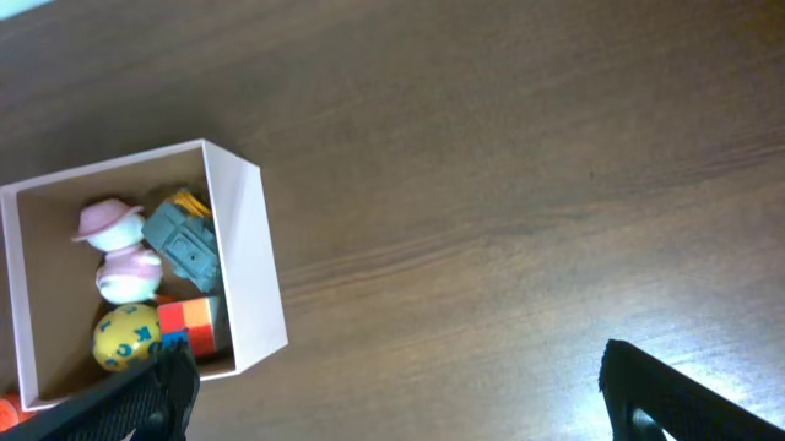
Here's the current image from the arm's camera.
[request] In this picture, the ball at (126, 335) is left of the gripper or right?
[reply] left
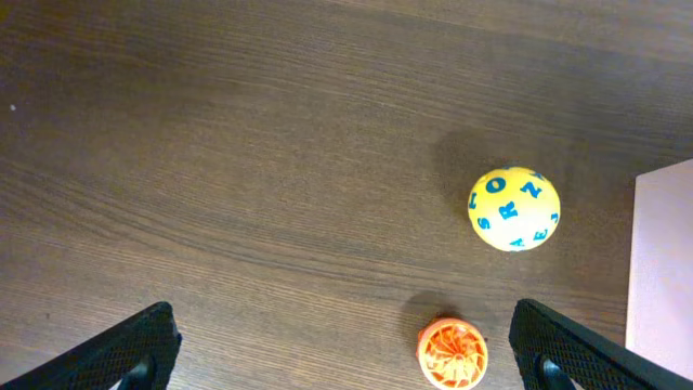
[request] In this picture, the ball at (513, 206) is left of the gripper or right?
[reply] right
